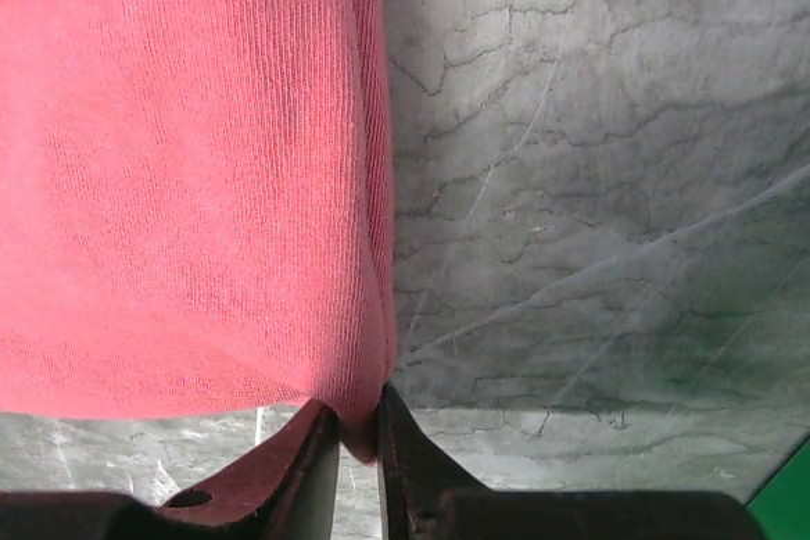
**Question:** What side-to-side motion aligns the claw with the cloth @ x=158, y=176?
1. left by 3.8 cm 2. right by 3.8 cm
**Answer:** 1

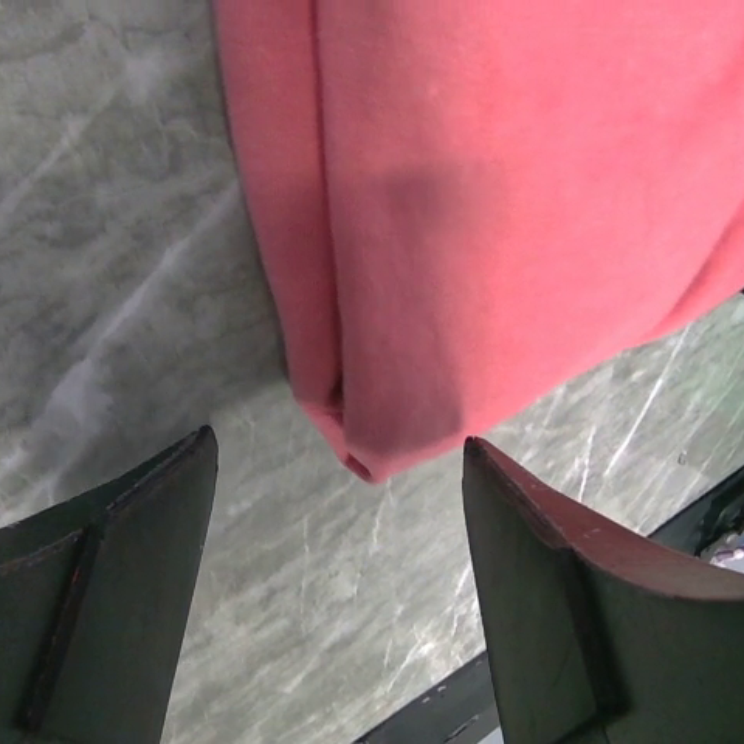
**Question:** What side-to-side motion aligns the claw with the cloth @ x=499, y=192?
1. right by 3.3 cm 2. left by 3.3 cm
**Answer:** 1

